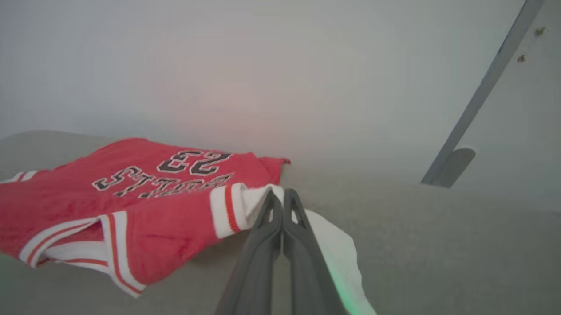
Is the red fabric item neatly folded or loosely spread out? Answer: Loosely spread out
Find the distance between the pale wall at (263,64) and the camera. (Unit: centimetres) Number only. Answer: 32.8
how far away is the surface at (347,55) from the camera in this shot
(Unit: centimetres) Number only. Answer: 29.8
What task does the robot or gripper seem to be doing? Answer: Handling or folding a garment
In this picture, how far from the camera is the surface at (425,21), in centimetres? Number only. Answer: 25.4
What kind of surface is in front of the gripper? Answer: It is a plain grey surface with a pale wall behind it.
